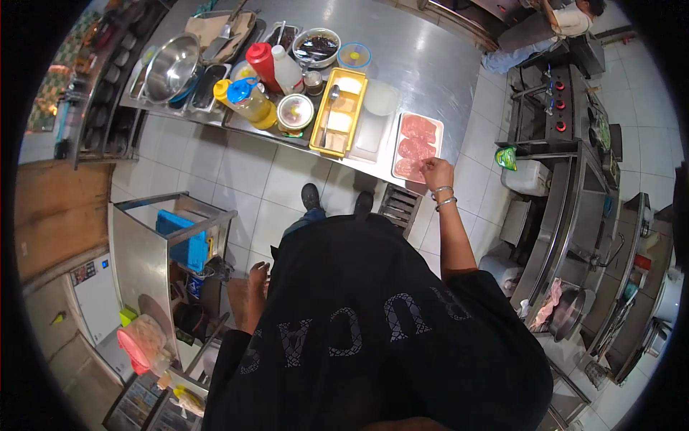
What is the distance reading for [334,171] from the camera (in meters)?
1.39

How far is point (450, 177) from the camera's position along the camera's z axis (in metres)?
0.52

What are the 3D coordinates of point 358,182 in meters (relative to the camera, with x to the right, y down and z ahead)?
(0.036, -0.221, 1.418)

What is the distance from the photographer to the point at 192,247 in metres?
1.02

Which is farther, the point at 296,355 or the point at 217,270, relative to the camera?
the point at 217,270

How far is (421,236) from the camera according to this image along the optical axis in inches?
57.84

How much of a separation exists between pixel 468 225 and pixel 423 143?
1150mm

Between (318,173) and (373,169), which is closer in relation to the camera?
(373,169)

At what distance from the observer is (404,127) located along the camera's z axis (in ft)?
2.06

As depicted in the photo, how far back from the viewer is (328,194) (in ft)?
4.75

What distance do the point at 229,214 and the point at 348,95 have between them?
3.552 ft

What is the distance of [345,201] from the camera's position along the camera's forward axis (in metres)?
1.45

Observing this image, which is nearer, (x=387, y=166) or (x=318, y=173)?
(x=387, y=166)

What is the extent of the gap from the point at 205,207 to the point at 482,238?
208.0 centimetres

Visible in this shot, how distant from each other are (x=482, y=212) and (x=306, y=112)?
1.51m

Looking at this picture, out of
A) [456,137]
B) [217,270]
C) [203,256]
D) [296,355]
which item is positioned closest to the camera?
[296,355]

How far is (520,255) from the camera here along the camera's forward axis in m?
1.35

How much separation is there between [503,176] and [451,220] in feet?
4.41

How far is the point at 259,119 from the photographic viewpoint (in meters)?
0.53

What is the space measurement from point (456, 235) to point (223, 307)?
5.953 ft

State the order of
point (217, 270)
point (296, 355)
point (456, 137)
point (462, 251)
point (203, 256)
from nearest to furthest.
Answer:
point (296, 355), point (462, 251), point (456, 137), point (203, 256), point (217, 270)

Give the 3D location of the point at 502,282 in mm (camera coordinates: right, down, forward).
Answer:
(1043, 455, 1232)

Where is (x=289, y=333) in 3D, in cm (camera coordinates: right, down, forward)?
(-7.6, 14.0, 23.1)
